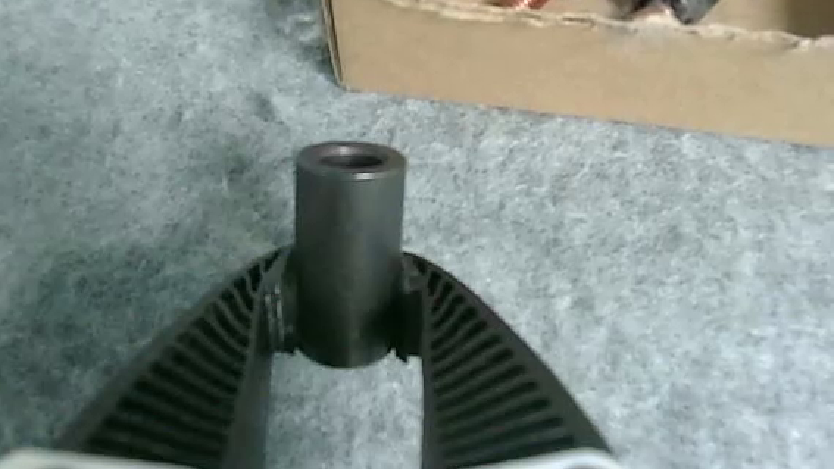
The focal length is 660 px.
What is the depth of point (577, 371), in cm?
15.2
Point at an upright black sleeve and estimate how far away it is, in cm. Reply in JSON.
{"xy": [349, 244], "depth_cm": 10.5}
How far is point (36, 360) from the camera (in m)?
0.152
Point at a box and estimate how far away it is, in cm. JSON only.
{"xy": [555, 61], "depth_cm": 15.2}
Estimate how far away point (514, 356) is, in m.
0.096
